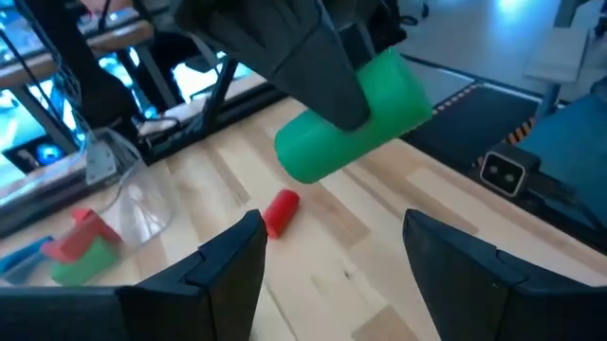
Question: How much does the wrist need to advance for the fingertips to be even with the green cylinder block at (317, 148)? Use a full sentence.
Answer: Only counting the approach direction, the green cylinder block at (317, 148) is forward of the fingertip plane by 21 millimetres.

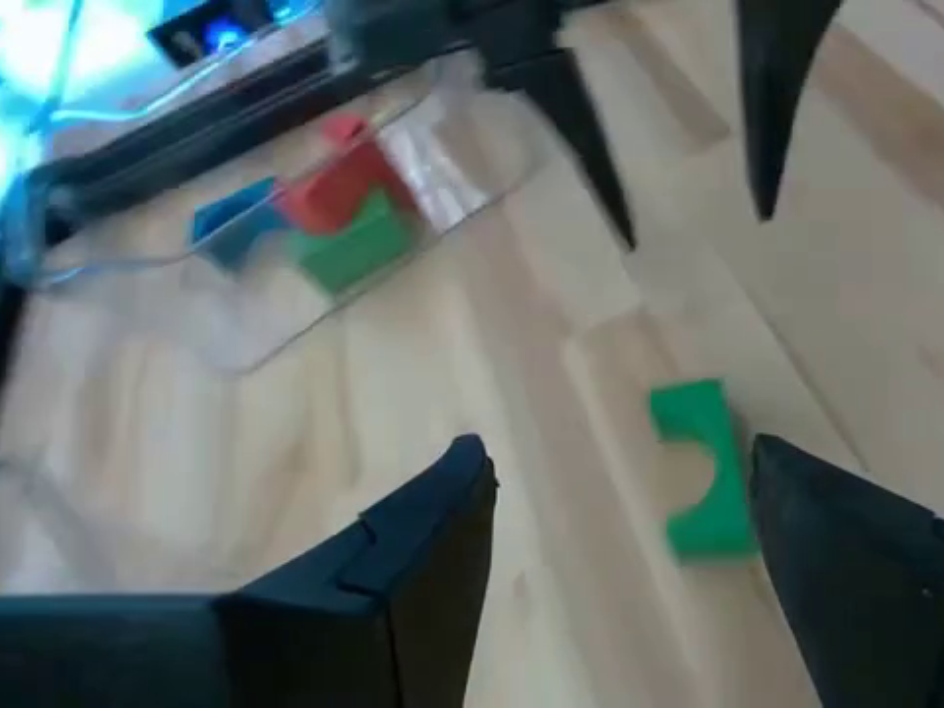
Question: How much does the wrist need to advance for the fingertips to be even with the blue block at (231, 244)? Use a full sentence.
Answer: Only counting the approach direction, the blue block at (231, 244) is forward of the fingertip plane by 312 millimetres.

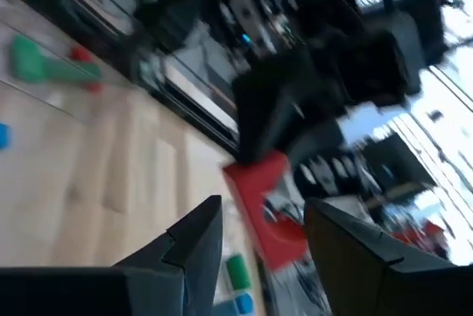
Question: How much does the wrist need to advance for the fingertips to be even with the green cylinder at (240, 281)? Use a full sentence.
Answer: Only counting the approach direction, the green cylinder at (240, 281) is forward of the fingertip plane by 282 millimetres.

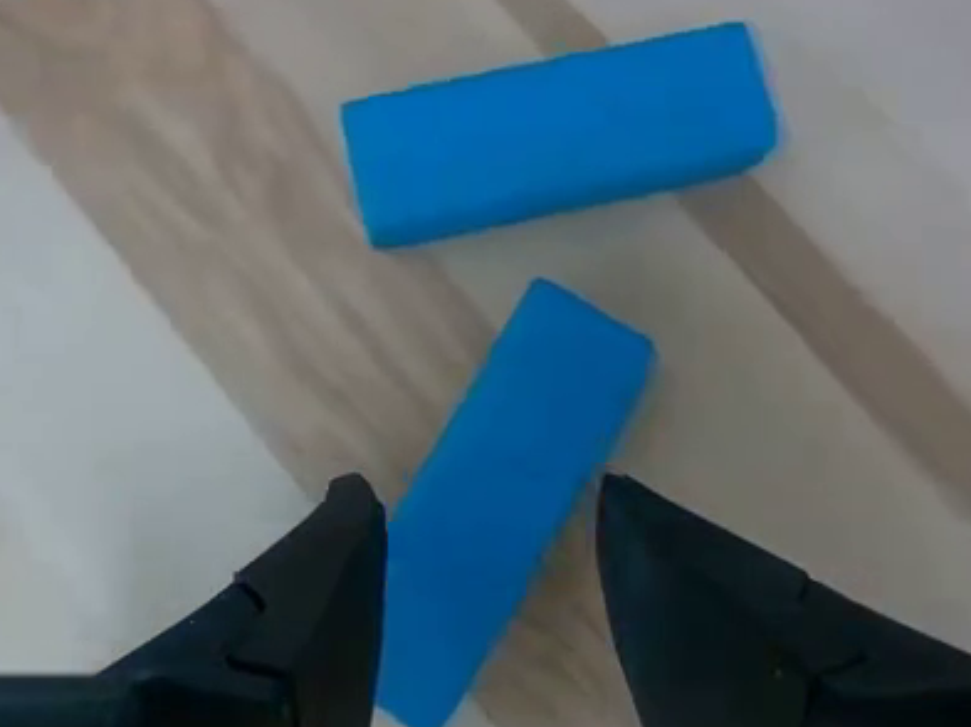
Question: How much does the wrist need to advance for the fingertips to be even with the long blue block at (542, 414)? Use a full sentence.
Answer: Only counting the approach direction, the long blue block at (542, 414) is forward of the fingertip plane by 27 millimetres.

